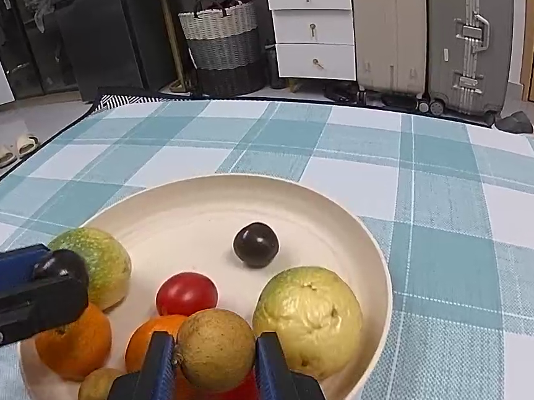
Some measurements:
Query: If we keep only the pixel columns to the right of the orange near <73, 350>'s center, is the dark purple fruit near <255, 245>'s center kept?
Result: yes
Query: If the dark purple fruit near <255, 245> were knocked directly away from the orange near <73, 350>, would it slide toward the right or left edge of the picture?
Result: right
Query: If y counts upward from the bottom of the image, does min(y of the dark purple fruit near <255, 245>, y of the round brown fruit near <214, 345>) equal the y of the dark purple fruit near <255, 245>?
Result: no
